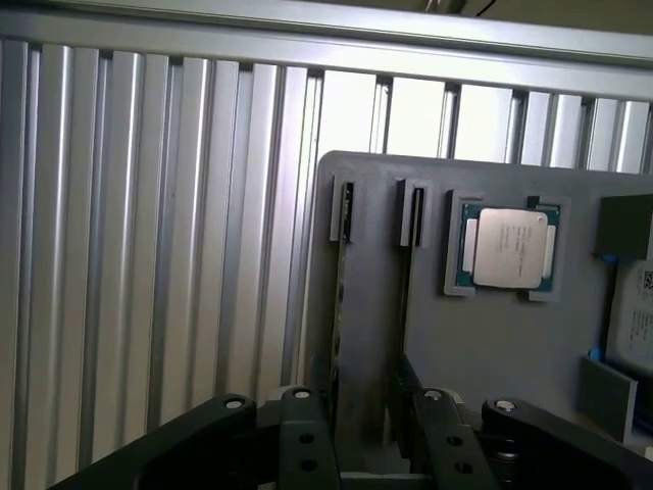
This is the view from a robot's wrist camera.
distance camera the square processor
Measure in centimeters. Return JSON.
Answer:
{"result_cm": 21.4}
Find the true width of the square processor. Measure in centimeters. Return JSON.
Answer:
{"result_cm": 5.1}
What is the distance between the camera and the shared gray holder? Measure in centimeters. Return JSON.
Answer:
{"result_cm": 23.1}
